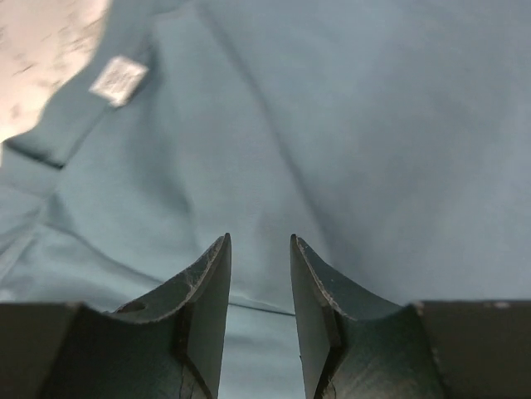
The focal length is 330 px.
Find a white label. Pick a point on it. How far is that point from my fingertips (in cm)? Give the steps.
Where the fingertips would meet: at (259, 245), depth ~ 14.9 cm
White label: at (122, 74), depth ~ 19.9 cm
Forward = object depth - fingertip depth = 19.9 - 14.9 = 5.0 cm
Right of the fingertips ~ -8.6 cm
Down from the fingertips ~ -9.9 cm
Total distance = sqrt(forward**2 + right**2 + down**2) = sqrt(5.0**2 + (-8.6)**2 + (-9.9)**2) = 14.0 cm
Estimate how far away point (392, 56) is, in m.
0.204
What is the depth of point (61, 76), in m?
0.202
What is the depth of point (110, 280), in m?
0.210
